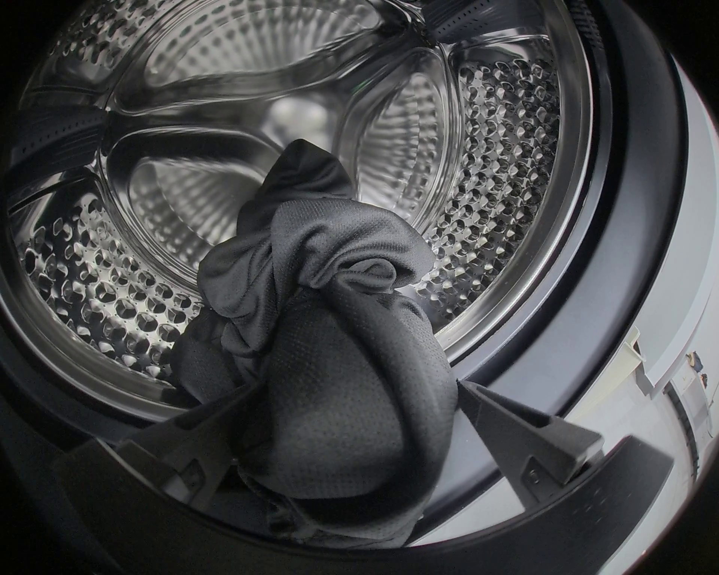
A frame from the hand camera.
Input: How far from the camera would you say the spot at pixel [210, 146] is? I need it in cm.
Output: About 14.3 cm from the camera.
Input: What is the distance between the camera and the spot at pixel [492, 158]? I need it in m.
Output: About 0.206 m.
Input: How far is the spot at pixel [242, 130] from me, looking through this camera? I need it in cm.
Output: Around 14.5 cm.
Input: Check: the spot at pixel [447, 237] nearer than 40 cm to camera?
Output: Yes
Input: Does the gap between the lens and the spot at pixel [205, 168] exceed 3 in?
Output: Yes
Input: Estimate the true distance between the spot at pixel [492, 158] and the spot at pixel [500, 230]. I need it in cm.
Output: Around 10.5 cm, point to point.
